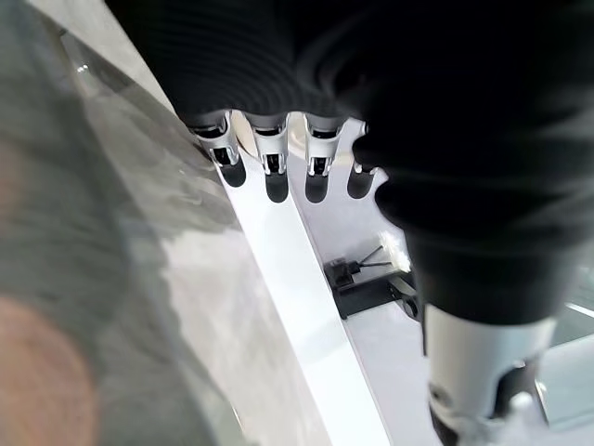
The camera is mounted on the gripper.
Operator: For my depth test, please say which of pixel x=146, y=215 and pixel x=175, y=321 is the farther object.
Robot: Pixel x=146, y=215
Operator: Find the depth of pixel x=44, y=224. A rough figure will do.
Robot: Approximately 10 cm
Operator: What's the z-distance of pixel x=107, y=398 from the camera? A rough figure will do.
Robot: Approximately 11 cm
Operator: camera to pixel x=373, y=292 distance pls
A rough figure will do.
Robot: Approximately 51 cm
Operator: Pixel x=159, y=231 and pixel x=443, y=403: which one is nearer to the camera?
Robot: Pixel x=443, y=403
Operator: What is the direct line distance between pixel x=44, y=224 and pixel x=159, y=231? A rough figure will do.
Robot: Approximately 4 cm
